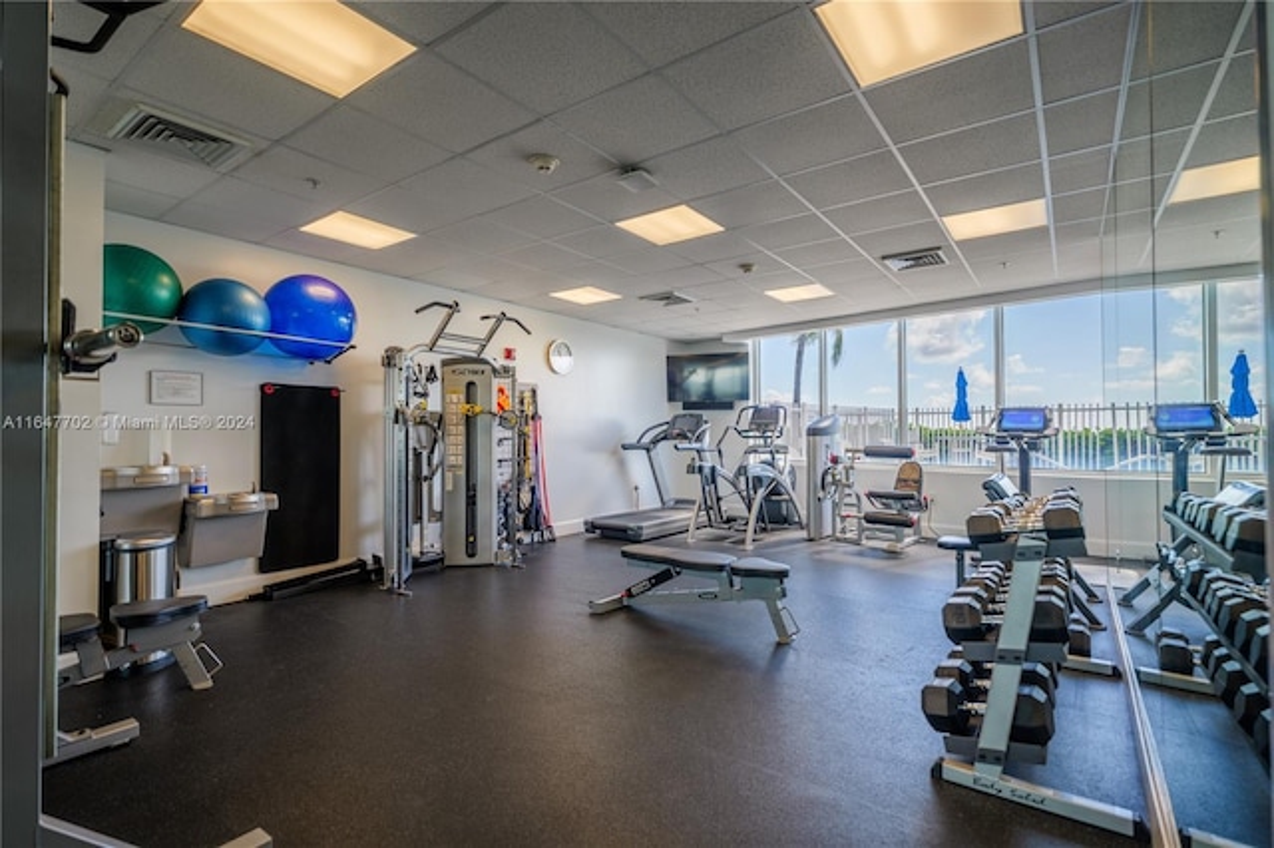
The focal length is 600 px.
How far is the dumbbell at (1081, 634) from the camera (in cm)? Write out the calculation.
Edges: (1079, 617), (1080, 657)
Actual size ≈ 18.9 cm
Size in pixels = √((1080 − 1079)² + (657 − 617)²) = 40 px
Depth = focal length × actual size / size in pixels = 600 × 18.9 / 40 = 283.5 cm
